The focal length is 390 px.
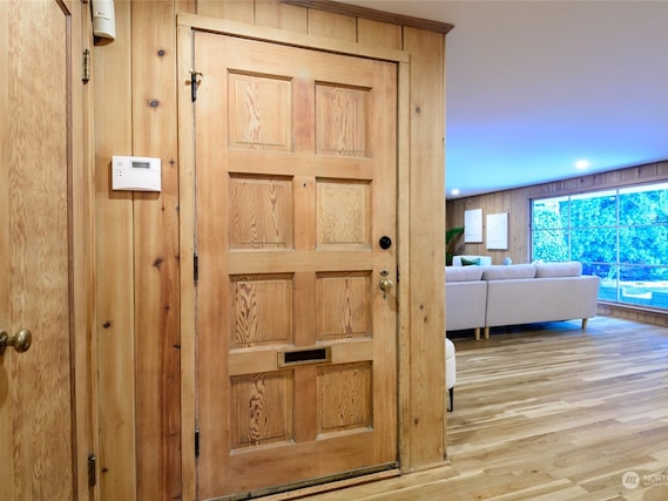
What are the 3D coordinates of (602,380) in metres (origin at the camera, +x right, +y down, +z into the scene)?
(2.26, 1.09, 3.32)

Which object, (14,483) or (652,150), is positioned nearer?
(14,483)

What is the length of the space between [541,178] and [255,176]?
6880mm

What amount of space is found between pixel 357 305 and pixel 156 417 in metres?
0.96

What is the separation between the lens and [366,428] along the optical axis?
188cm

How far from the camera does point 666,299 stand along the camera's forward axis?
5.68 meters

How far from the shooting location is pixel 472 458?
209cm

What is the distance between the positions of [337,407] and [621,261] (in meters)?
6.44

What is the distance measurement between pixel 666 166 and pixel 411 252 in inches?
226

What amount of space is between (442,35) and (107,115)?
159cm

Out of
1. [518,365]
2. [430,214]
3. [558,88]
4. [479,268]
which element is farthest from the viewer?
[479,268]

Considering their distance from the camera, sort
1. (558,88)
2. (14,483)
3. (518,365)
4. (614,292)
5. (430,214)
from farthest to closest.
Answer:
(614,292)
(518,365)
(558,88)
(430,214)
(14,483)

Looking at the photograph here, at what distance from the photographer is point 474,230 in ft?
31.5

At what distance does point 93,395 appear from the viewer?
144 cm

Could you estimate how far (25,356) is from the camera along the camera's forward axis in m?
0.96

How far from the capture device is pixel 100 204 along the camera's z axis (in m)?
1.50

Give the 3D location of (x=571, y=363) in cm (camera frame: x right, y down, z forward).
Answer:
(228, 108, 380)

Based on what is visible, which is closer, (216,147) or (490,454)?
(216,147)

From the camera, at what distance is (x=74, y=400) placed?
4.15 feet

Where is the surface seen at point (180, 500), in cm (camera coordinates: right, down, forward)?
(-63, 102, 160)

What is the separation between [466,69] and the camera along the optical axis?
8.60 feet

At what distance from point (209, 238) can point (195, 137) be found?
42 centimetres

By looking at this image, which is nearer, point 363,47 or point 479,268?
point 363,47
